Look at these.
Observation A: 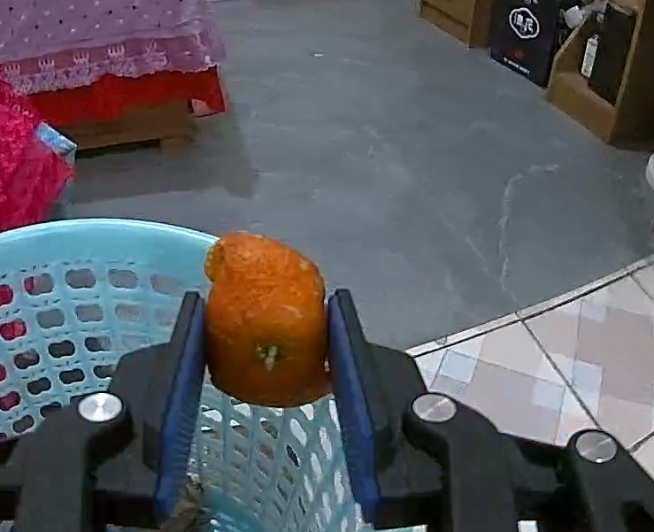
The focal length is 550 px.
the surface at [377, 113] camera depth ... 143.5 centimeters
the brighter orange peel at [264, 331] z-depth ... 10.7 centimeters
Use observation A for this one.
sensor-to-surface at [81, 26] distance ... 90.5 centimeters
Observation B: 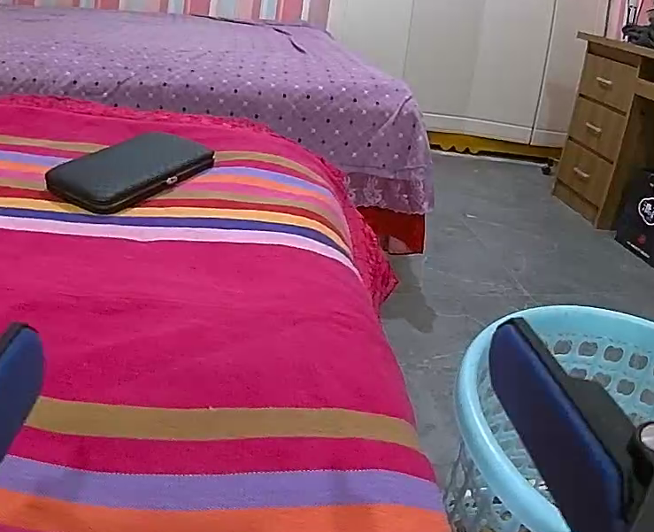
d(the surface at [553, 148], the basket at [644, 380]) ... 272.5 centimeters
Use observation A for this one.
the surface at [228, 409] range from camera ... 30.6 centimeters
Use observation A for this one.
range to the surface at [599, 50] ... 132.8 centimeters
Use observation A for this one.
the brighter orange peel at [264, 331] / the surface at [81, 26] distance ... 103.4 centimeters
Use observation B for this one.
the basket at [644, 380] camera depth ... 38.0 centimeters
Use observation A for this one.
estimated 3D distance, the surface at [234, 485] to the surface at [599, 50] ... 148.4 centimeters
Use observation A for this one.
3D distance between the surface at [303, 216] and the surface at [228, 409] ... 80.3 centimeters
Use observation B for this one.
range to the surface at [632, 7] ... 212.5 centimeters
